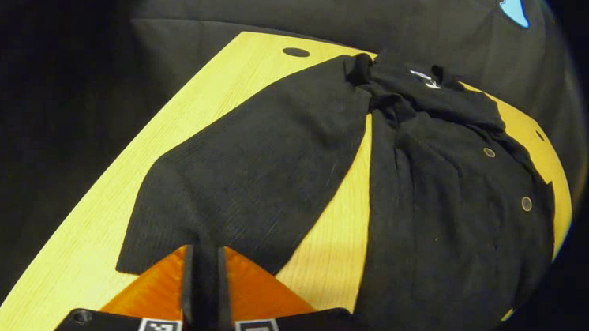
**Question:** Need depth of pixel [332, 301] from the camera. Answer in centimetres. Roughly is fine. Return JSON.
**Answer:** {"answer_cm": 12}

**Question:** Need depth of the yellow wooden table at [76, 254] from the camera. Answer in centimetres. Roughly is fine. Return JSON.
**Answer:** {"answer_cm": 9}

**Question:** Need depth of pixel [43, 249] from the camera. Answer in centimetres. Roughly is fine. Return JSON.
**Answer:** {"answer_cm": 8}

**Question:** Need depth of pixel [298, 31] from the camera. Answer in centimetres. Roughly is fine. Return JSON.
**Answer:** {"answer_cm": 63}

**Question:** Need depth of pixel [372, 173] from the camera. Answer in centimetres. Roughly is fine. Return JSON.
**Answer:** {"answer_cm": 20}

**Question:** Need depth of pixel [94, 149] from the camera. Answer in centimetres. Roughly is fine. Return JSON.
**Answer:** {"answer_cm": 49}

